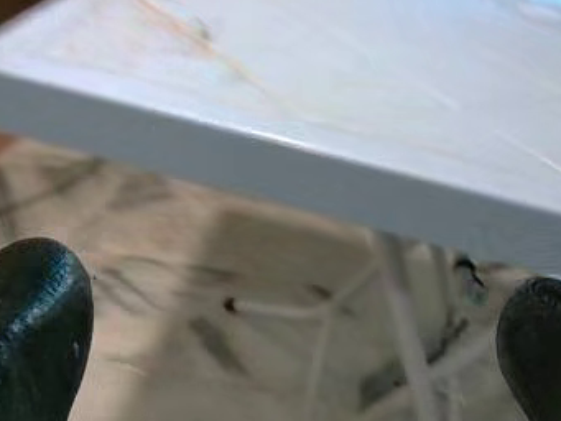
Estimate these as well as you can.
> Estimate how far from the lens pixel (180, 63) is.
It's roughly 407 millimetres from the lens.
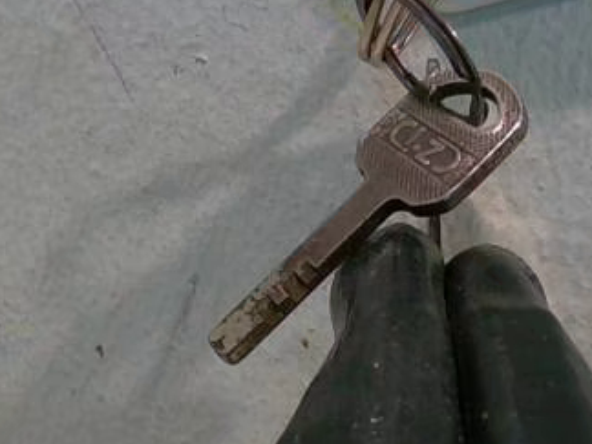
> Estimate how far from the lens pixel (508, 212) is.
It's roughly 112 millimetres from the lens.
